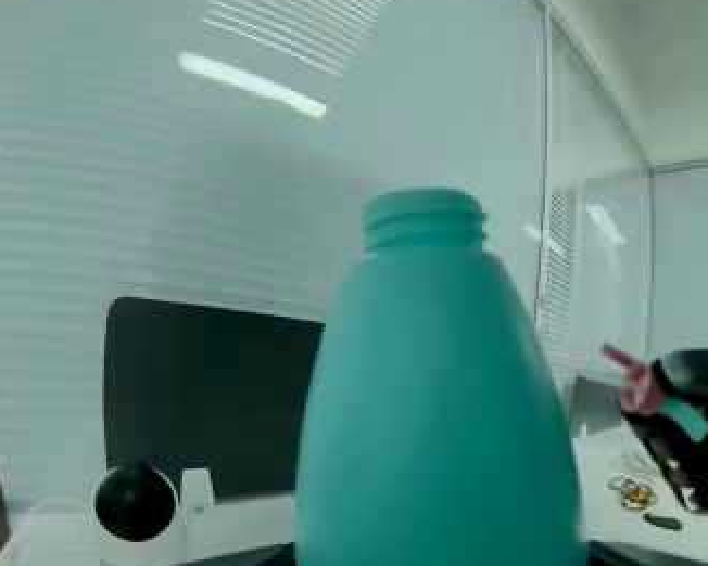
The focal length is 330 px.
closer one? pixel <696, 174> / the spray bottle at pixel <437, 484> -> The spray bottle at pixel <437, 484> is closer to the camera.
